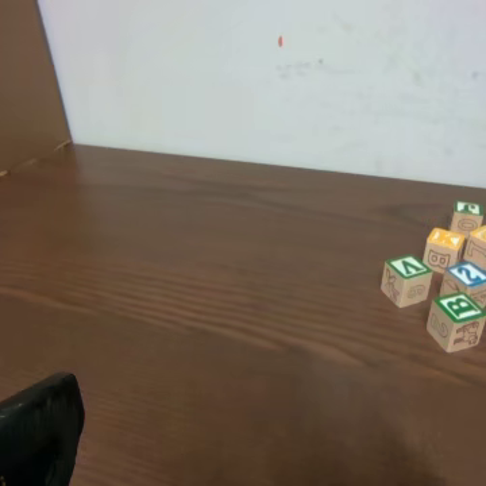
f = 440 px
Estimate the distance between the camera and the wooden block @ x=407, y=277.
35.9cm
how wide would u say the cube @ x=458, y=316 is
4.6cm
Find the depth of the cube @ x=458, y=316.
31.9cm
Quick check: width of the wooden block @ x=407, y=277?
3.9cm
